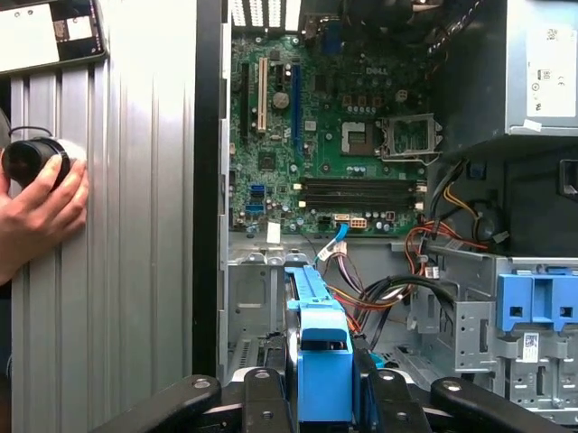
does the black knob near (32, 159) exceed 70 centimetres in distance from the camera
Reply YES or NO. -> NO.
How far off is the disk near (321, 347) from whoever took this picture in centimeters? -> 14.0 centimetres.
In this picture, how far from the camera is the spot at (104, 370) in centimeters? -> 44.2 centimetres.
